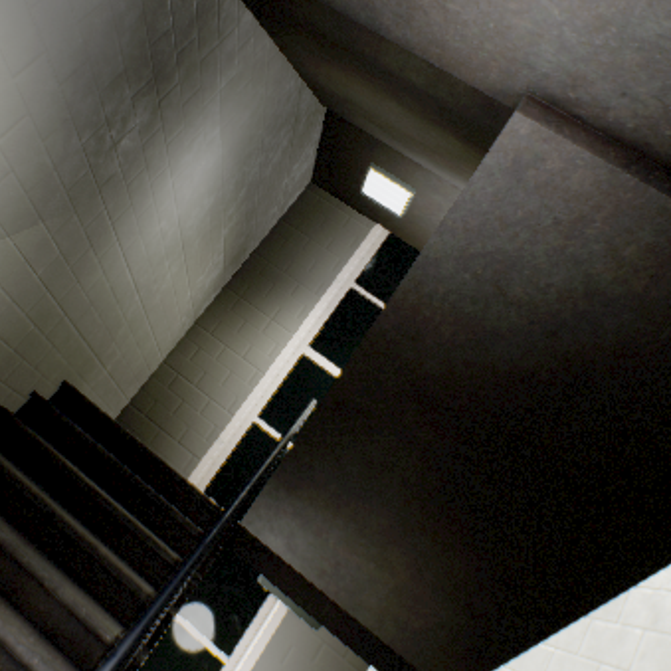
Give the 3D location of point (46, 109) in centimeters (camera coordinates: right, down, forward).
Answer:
(-114, -89, 227)

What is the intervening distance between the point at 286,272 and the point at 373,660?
3.62m

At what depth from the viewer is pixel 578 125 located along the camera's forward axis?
217 cm

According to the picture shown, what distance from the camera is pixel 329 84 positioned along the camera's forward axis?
4.09 meters

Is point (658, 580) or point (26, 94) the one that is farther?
point (658, 580)

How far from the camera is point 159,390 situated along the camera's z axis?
6148 mm

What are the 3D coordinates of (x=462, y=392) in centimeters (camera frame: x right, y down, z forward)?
(53, 22, 290)

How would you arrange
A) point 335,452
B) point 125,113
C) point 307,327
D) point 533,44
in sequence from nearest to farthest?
point 533,44, point 125,113, point 335,452, point 307,327

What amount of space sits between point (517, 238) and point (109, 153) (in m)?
1.91

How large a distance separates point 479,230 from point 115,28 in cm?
166

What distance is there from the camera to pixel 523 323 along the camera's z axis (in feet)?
8.51

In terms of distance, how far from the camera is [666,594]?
286 cm

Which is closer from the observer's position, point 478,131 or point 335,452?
point 478,131

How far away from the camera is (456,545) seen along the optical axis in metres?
3.42

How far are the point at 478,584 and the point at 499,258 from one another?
5.95ft

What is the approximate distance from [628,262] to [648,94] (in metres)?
0.59

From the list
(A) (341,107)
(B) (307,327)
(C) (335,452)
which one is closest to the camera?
(C) (335,452)

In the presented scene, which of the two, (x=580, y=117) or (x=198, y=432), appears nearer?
(x=580, y=117)

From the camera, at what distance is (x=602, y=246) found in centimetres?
231

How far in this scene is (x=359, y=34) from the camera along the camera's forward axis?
8.41 feet

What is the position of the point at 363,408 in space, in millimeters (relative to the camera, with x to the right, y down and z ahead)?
(114, 322, 3189)

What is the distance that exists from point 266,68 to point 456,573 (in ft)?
10.2

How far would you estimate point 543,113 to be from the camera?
2167mm
